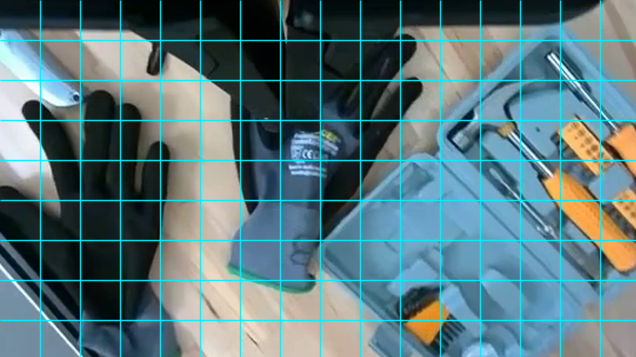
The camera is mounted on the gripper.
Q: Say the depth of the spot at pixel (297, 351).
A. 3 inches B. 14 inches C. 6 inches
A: B
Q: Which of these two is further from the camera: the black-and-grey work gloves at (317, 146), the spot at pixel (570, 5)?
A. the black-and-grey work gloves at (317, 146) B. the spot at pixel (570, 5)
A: A
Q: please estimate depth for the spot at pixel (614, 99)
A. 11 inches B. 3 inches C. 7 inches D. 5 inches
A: A
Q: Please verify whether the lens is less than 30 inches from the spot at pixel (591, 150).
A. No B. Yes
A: B
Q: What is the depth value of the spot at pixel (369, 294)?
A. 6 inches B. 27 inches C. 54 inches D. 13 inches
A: D
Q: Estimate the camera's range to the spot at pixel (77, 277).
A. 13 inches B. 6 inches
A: A
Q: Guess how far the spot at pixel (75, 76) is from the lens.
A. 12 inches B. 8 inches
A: A
